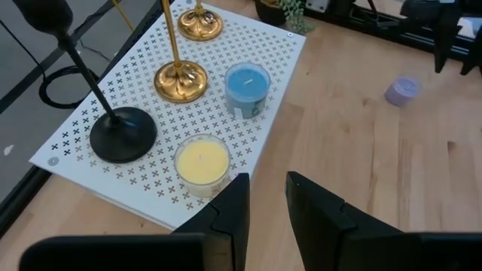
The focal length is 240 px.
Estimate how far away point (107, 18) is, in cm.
178.7
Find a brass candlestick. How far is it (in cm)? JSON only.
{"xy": [199, 22], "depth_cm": 34.7}
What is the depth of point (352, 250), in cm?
5.3
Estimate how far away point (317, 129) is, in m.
0.459
